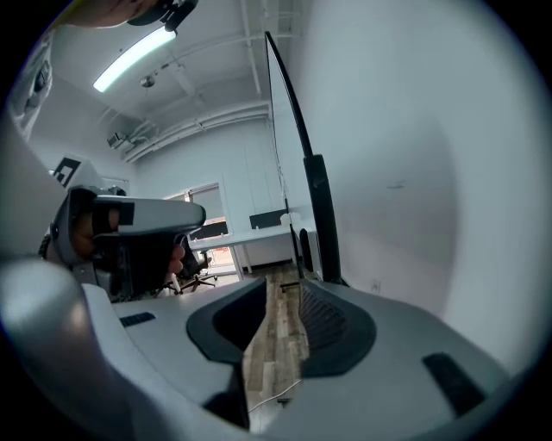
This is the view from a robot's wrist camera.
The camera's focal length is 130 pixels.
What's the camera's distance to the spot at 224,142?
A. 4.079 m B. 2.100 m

B.

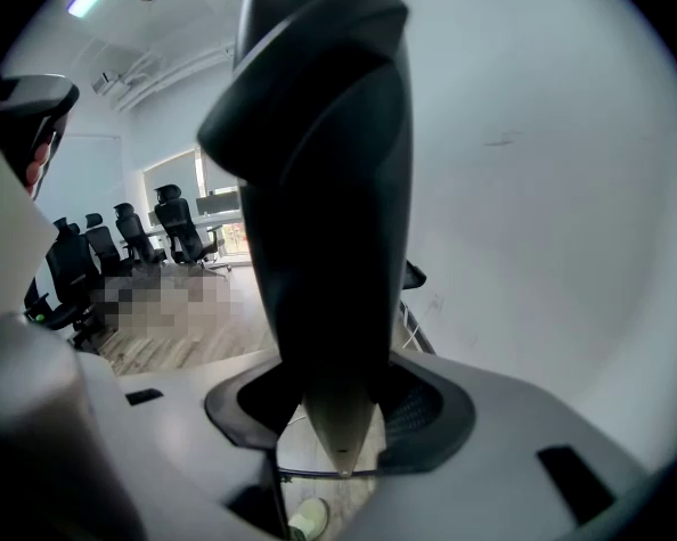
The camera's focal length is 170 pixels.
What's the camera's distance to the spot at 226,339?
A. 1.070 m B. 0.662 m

A.

